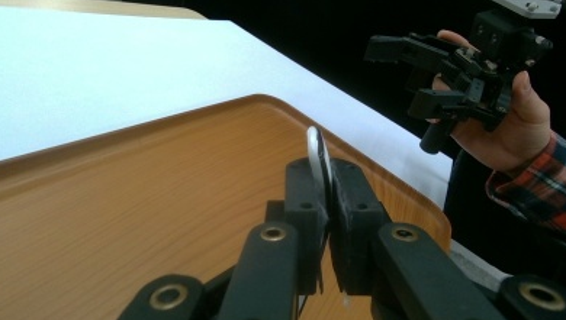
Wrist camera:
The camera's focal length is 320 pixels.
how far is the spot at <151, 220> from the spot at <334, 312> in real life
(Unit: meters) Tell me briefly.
Approximately 0.128 m.

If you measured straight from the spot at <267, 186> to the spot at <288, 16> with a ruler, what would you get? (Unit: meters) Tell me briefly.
Best guess: 1.120 m.

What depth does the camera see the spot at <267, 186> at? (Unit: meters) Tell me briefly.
About 0.267 m.

